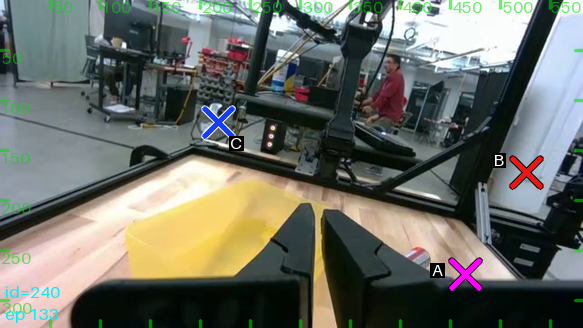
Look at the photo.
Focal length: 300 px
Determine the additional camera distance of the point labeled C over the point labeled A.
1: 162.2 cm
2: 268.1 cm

2

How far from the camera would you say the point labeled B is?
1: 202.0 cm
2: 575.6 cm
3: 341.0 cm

3

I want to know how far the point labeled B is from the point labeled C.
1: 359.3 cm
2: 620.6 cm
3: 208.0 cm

1

